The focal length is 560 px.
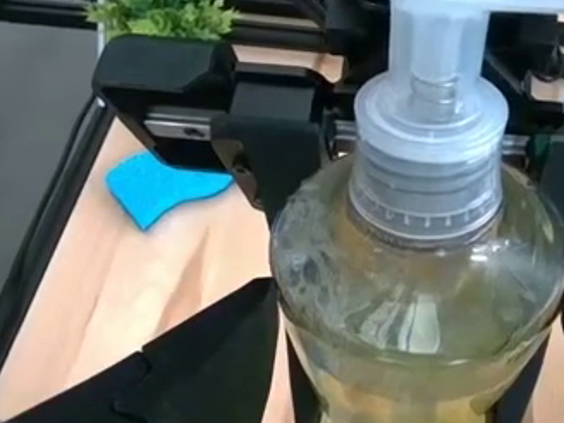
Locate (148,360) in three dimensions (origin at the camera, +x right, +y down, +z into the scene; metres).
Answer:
(-0.017, 0.019, 0.075)

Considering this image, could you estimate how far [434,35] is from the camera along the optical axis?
0.222 feet

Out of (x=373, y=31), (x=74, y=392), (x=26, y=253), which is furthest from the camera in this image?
(x=26, y=253)

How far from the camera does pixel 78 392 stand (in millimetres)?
68

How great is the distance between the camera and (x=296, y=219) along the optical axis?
0.09m

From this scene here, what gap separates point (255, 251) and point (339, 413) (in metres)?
0.38

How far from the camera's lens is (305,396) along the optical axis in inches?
5.85

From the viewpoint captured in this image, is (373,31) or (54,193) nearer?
(373,31)

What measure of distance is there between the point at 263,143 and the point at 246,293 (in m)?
0.05

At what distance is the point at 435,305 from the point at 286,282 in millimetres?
25

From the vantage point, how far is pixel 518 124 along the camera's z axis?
0.14 m

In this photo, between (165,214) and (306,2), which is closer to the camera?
(165,214)

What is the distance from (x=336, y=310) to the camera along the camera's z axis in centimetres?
8.6

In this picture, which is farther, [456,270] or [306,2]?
[306,2]

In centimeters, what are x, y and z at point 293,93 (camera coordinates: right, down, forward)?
(0.3, -3.0, 14.3)

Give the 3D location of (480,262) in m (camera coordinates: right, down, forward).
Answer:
(0.030, 0.008, 0.080)

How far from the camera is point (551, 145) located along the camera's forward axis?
0.405 ft

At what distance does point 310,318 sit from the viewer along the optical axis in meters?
0.09

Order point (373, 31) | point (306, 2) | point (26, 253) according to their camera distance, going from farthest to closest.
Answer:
point (306, 2) > point (26, 253) > point (373, 31)

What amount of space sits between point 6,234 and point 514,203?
4.923 ft

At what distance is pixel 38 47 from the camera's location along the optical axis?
1.76m

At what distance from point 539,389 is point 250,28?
17.95 inches

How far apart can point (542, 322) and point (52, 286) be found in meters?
0.46
